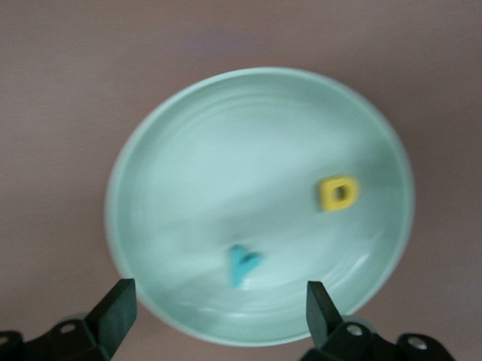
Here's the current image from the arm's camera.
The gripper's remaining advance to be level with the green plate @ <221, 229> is 5.2 centimeters.
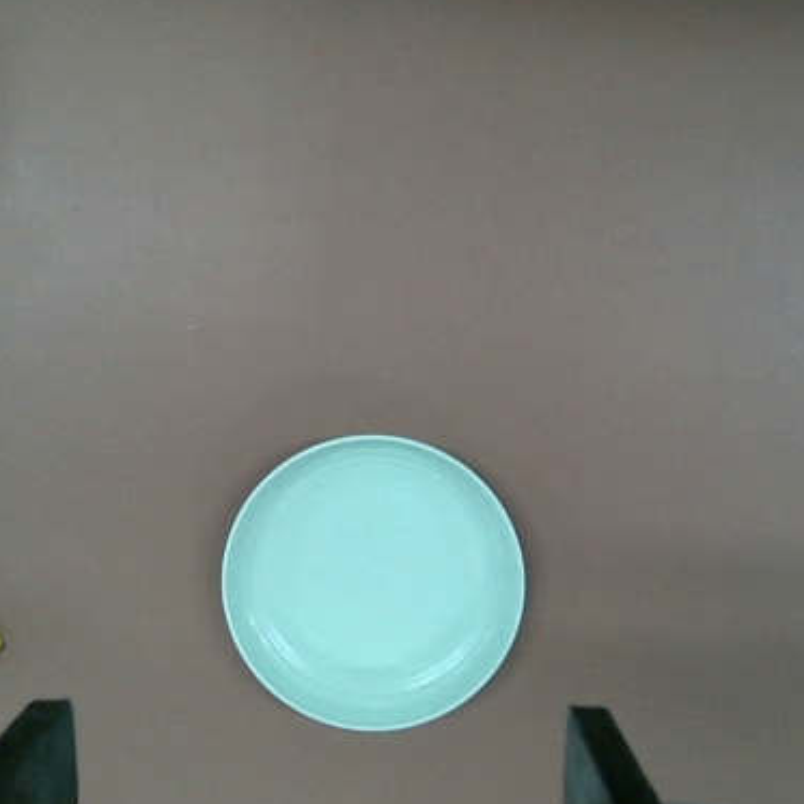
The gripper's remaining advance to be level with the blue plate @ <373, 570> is 39.1 centimeters.
